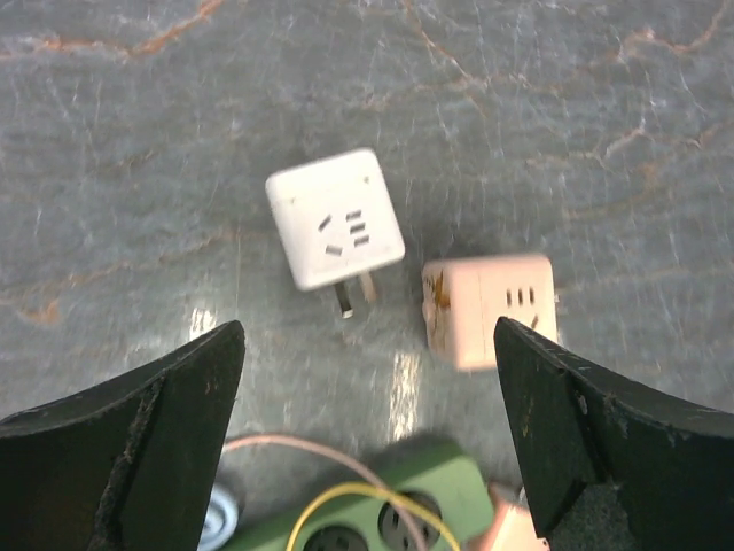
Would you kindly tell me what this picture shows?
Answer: Two black gripper fingers are seen from above, with a white plug adapter, a pinkish cube-shaped adapter, a green block with round black sockets and some wires nearby.
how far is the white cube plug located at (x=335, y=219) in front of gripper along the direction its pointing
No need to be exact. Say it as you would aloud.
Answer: Eight centimetres
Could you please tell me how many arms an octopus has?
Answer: Eight arms
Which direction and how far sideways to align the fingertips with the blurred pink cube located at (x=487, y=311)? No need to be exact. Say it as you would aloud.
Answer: Six centimetres right
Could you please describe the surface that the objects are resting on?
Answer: They are on a shiny, dark grey surface with reddish-brown, marble-like veins.
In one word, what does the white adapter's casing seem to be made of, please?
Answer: Plastic
